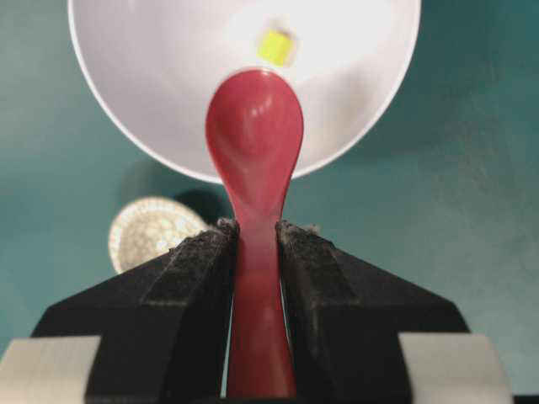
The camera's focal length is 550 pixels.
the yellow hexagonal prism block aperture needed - 1.7 centimeters
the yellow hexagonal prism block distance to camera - 27.6 centimeters
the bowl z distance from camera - 27.1 centimeters
